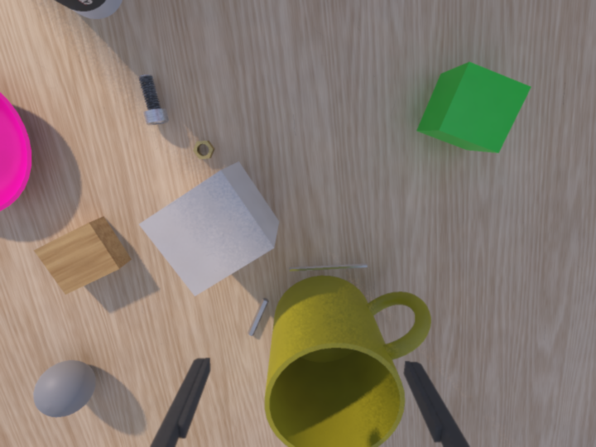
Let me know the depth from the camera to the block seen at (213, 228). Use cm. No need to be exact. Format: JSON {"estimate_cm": 21}
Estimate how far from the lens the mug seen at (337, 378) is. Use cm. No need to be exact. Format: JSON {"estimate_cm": 28}
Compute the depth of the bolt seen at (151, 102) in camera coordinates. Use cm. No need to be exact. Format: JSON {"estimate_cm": 24}
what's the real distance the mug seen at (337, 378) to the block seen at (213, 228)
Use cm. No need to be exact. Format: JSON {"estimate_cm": 16}
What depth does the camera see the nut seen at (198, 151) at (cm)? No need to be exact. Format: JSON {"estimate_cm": 25}
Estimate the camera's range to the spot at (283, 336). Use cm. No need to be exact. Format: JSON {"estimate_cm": 22}
